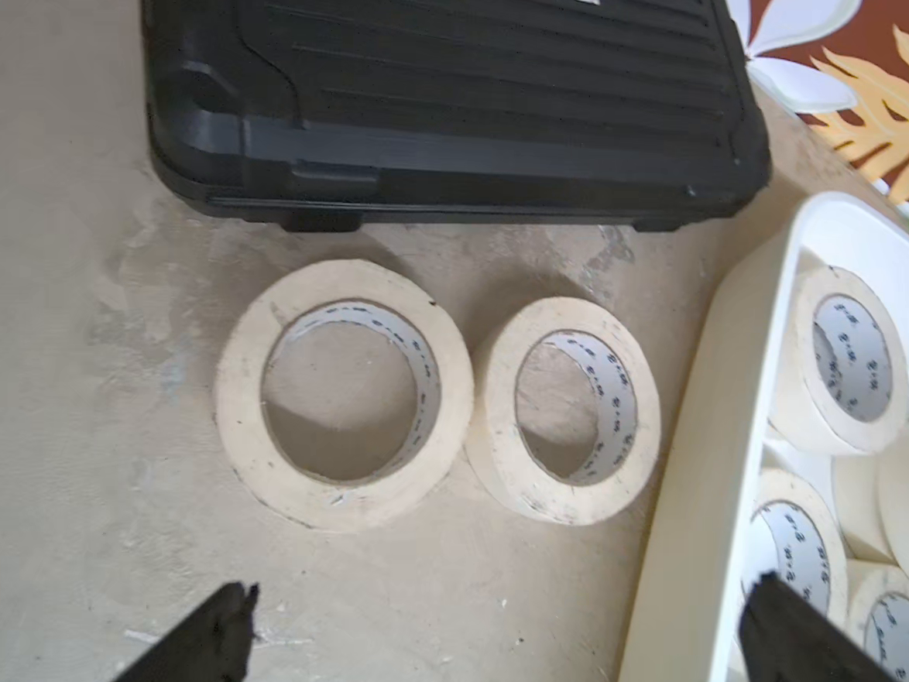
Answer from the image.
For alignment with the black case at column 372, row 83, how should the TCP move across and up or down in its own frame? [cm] 6.1 to the left; 7.1 up
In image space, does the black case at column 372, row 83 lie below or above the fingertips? Above
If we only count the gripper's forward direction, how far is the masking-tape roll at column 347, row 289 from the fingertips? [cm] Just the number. 16.5
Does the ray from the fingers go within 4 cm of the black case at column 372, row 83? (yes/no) No
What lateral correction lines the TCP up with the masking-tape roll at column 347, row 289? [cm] 7.7 to the left
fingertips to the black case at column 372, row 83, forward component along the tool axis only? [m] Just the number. 0.191
